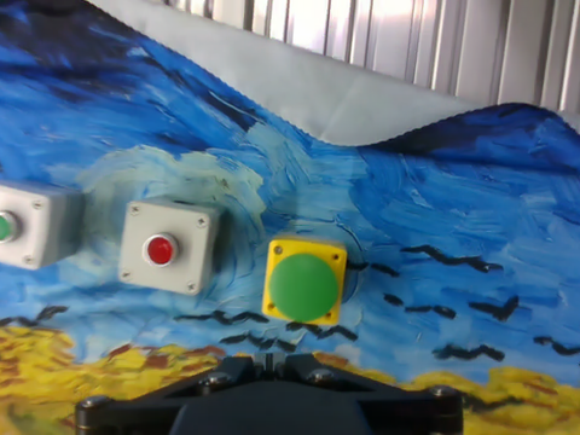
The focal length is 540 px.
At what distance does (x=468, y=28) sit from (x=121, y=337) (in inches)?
18.05

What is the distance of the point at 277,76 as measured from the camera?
51.7cm

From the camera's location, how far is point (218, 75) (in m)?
0.53

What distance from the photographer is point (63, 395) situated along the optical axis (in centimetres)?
58.3

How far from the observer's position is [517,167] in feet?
1.69

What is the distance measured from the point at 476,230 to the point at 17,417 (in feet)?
1.71

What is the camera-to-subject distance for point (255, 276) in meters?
0.55

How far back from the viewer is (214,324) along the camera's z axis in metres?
0.56

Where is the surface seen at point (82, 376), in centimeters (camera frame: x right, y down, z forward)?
(-22.0, 16.8, 57.9)

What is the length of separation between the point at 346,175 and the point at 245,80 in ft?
0.44

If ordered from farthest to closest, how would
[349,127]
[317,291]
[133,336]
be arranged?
[133,336]
[349,127]
[317,291]

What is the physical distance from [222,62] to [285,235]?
17.7 centimetres

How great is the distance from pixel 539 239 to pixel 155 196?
0.38 m

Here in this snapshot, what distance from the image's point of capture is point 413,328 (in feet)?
1.79

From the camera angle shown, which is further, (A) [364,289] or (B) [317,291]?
(A) [364,289]

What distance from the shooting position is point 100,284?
564mm

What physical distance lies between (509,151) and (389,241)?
0.14 metres

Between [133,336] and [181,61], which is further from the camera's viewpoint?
[133,336]

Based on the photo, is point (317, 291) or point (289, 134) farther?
point (289, 134)

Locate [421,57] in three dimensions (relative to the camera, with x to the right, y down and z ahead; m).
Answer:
(0.123, -0.150, 0.515)

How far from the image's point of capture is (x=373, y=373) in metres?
0.56

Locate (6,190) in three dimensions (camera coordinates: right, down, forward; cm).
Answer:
(-25.3, -2.4, 48.5)

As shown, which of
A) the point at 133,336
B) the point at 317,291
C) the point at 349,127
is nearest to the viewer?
the point at 317,291
